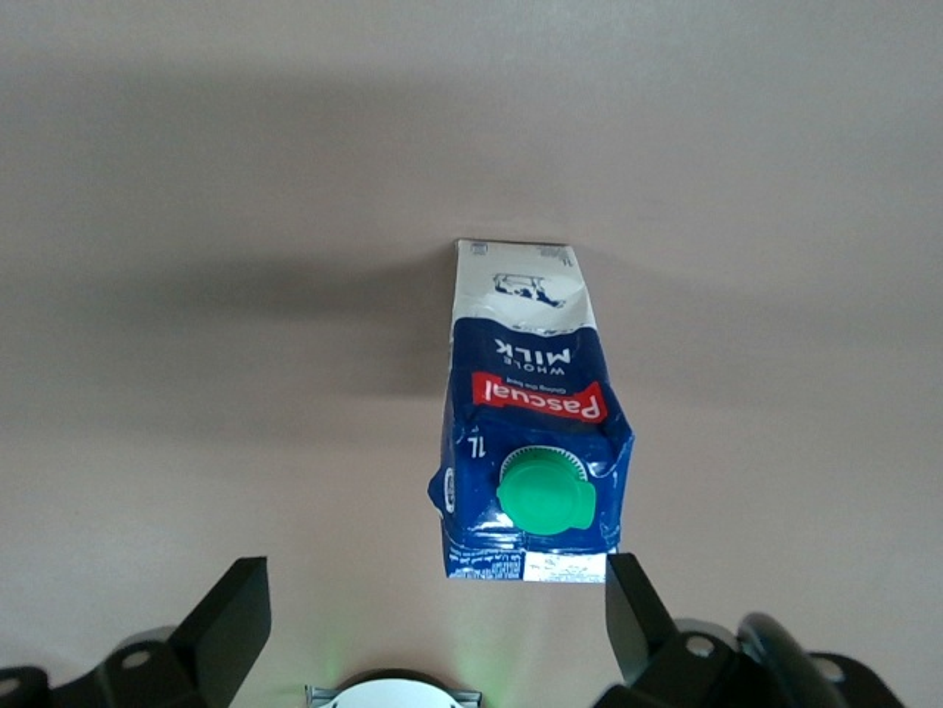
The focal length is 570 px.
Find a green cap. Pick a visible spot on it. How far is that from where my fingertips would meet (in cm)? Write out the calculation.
Where the fingertips would meet: at (437, 564), depth ≈ 16.4 cm
Green cap: at (545, 493), depth ≈ 19.9 cm
Ahead = object depth − fingertip depth = 19.9 − 16.4 = 3.5 cm
Right of the fingertips ≈ 3.5 cm
Down from the fingertips ≈ -1.2 cm
Total distance = √(ahead² + right² + down²) = √(3.5² + 3.5² + (-1.2)²) = 5.1 cm
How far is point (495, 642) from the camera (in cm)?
56.3
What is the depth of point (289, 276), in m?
0.374
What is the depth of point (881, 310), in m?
0.397
